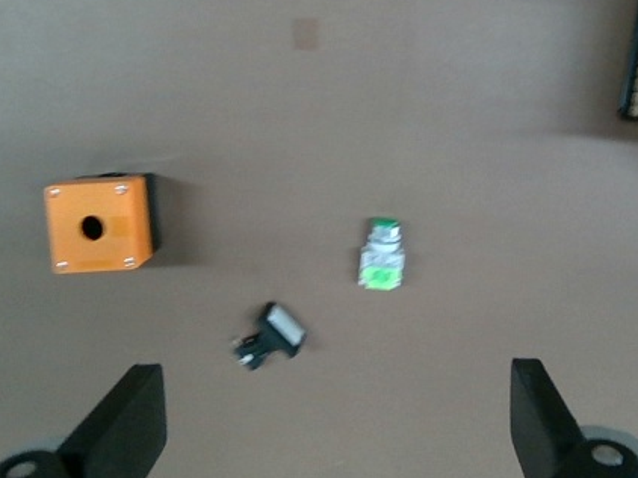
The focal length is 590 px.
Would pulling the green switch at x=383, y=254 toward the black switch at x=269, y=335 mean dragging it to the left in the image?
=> yes
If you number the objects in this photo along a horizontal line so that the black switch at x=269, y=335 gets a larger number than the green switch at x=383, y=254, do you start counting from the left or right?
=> right
